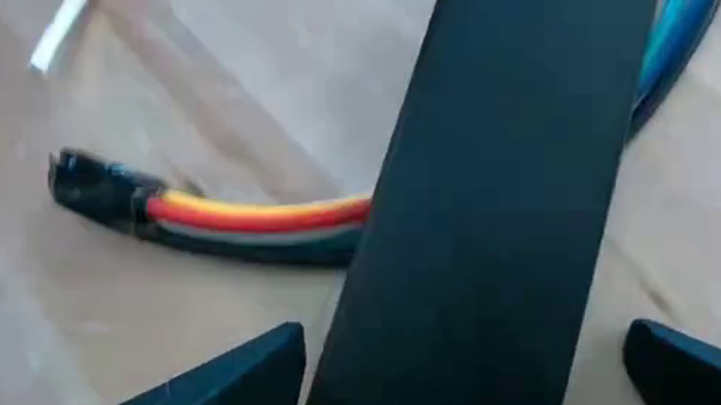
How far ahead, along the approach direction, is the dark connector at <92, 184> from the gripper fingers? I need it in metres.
approximately 0.035 metres
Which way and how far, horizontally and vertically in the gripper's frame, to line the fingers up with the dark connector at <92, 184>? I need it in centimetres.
10.5 centimetres left and 3.1 centimetres up
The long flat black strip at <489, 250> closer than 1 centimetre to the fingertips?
nope
